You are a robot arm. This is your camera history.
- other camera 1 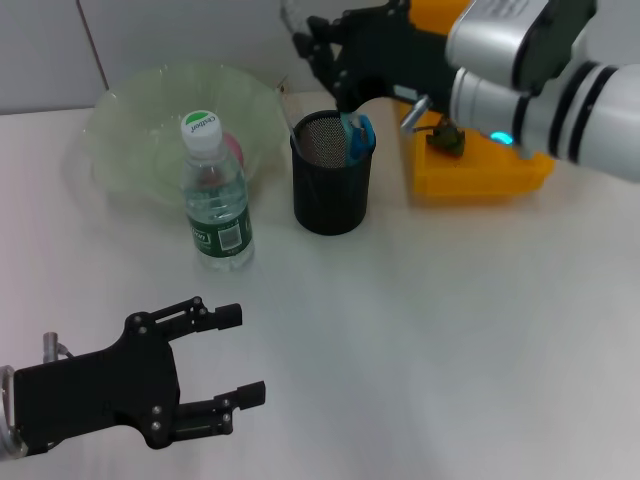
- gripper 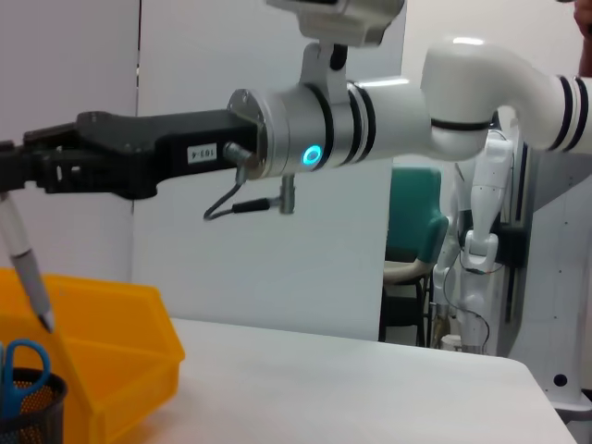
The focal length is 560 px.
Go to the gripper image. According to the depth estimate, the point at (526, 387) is 68 cm from the camera.
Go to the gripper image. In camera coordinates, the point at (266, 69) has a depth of 83 cm.
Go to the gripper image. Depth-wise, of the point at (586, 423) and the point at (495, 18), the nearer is the point at (586, 423).
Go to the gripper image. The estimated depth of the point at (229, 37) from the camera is 83 cm.
